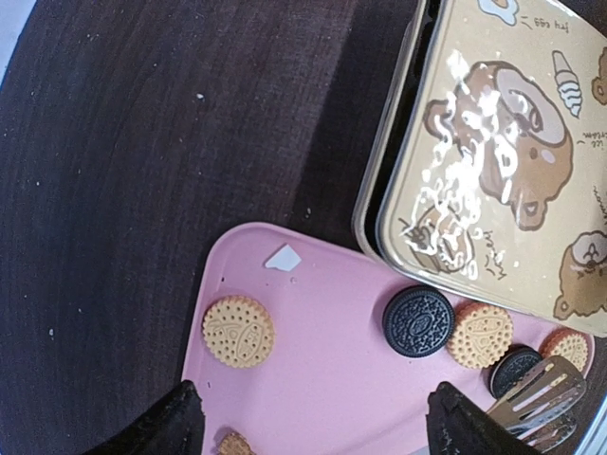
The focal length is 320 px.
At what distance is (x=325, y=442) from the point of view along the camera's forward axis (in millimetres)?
205

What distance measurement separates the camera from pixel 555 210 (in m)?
0.131

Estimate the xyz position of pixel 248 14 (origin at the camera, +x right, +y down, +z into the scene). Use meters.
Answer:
(-0.047, -0.165, 0.194)

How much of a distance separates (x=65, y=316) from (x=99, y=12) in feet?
0.922

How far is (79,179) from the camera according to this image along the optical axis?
0.691 feet

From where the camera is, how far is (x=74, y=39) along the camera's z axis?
8.06 inches

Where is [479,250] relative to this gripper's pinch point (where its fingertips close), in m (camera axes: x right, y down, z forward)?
(0.075, -0.047, 0.039)

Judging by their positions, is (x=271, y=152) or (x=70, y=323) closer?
(x=271, y=152)

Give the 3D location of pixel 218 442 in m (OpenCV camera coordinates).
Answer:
(-0.074, 0.163, 0.212)

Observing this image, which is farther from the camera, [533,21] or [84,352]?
[84,352]

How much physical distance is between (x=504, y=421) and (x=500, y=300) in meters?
0.100

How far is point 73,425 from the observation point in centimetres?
22.9

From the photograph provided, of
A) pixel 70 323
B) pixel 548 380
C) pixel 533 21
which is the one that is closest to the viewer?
pixel 533 21

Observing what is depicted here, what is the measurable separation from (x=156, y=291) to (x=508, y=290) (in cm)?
22.2

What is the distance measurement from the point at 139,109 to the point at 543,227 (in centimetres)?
27.2

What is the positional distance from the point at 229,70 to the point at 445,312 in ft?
0.704

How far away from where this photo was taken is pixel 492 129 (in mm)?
128

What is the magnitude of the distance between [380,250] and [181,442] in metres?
0.107

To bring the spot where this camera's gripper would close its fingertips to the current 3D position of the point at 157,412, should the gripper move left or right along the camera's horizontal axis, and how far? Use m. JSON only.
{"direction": "left", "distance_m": 0.042}

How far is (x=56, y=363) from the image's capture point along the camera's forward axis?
0.735ft

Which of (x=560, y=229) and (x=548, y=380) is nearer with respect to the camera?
(x=560, y=229)

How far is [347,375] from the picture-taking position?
0.201 metres

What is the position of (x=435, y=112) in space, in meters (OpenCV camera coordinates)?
(0.055, -0.055, 0.126)

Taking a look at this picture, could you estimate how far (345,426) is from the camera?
203mm

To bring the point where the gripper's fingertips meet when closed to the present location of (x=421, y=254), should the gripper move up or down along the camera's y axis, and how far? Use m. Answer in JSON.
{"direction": "up", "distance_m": 0.046}

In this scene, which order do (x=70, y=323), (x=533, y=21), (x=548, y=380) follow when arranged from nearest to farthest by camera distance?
(x=533, y=21)
(x=548, y=380)
(x=70, y=323)

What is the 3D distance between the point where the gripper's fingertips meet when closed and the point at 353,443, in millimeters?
153
